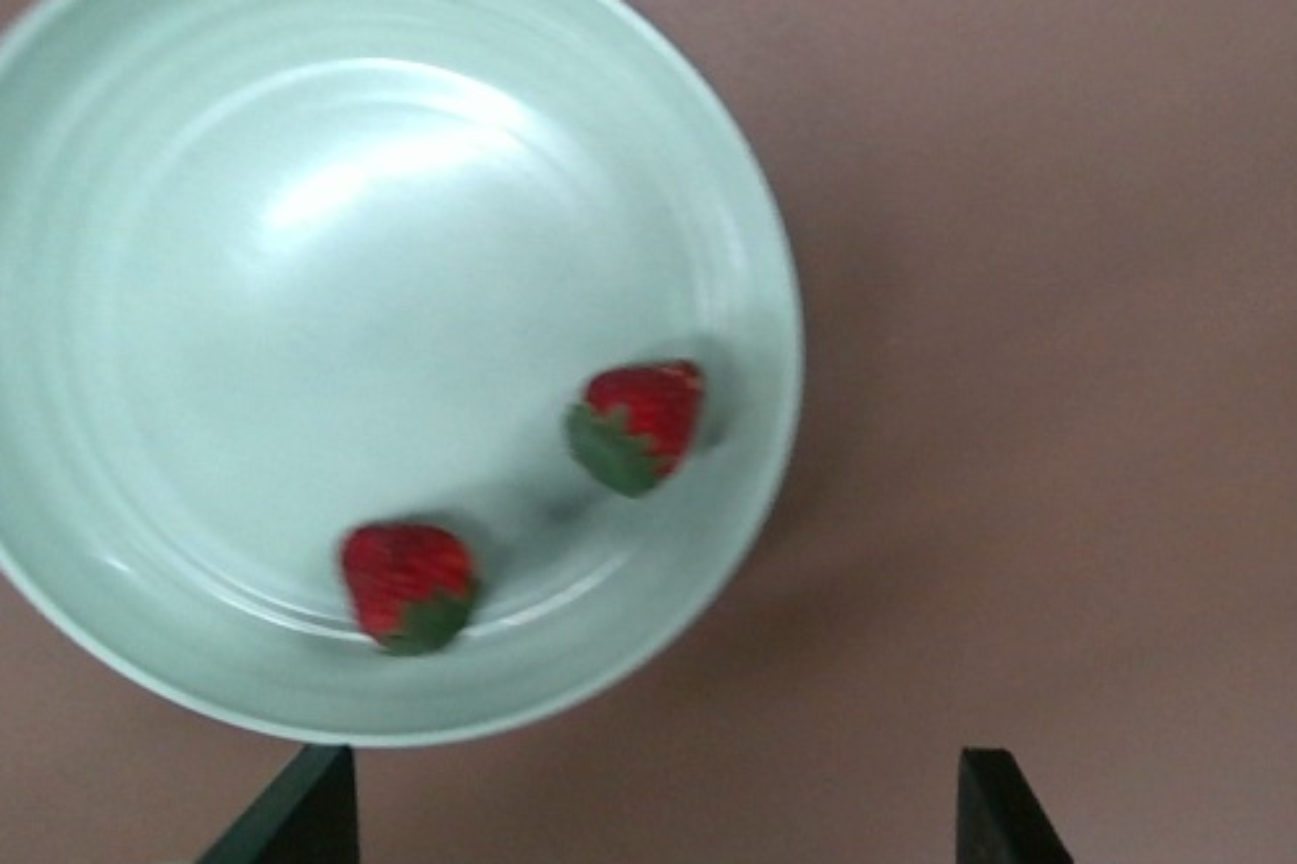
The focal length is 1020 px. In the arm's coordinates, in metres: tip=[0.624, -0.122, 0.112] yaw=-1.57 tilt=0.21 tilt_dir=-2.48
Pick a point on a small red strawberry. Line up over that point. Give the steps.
Small red strawberry: pixel (631, 424)
Going straight down, the gripper lands at: (633, 523)
Offset right in the image ≈ 0.000 m
Offset up in the image ≈ 0.032 m
Image right, in the arm's axes = (cos(yaw), sin(yaw)) = (cos(-1.57), sin(-1.57)) = (0.001, -1.000)
Image up, in the arm's axes = (-sin(yaw), cos(yaw)) = (1.000, 0.001)
Move = offset right * image right + offset up * image up = 0.000 * (0.001, -1.000) + 0.032 * (1.000, 0.001) = (0.032, 0.000) m
New position = tip + move = (0.624, -0.122) + (0.032, 0.000) = (0.656, -0.122) m
Length of the move = sqrt(0.032^2 + 0.000^2) = 0.032 m
Lined up already (within 0.02 m)? 0.032 >= 0.02, so no
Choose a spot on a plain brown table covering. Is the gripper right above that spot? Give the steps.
Plain brown table covering: pixel (1132, 64)
Going straight down, the gripper lands at: (633, 523)
Offset right in the image ≈ 0.137 m
Offset up in the image ≈ 0.114 m
Image right, in the arm's axes = (cos(yaw), sin(yaw)) = (cos(-1.57), sin(-1.57)) = (0.001, -1.000)
Image up, in the arm's axes = (-sin(yaw), cos(yaw)) = (1.000, 0.001)
Move = offset right * image right + offset up * image up = 0.137 * (0.001, -1.000) + 0.114 * (1.000, 0.001) = (0.114, -0.137) m
New position = tip + move = (0.624, -0.122) + (0.114, -0.137) = (0.738, -0.259) m
Length of the move = sqrt(0.114^2 + (-0.137)^2) = 0.178 m
Lined up (within 0.02 m)? 0.178 >= 0.02, so no
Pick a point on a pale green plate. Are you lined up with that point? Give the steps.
Pale green plate: pixel (292, 214)
Going straight down, the gripper lands at: (633, 523)
Offset right in the image ≈ -0.079 m
Offset up in the image ≈ 0.082 m
Image right, in the arm's axes = (cos(yaw), sin(yaw)) = (cos(-1.57), sin(-1.57)) = (0.001, -1.000)
Image up, in the arm's axes = (-sin(yaw), cos(yaw)) = (1.000, 0.001)
Move = offset right * image right + offset up * image up = -0.079 * (0.001, -1.000) + 0.082 * (1.000, 0.001) = (0.082, 0.079) m
New position = tip + move = (0.624, -0.122) + (0.082, 0.079) = (0.706, -0.043) m
Length of the move = sqrt(0.082^2 + 0.079^2) = 0.114 m
Lined up (within 0.02 m)? 0.114 >= 0.02, so no
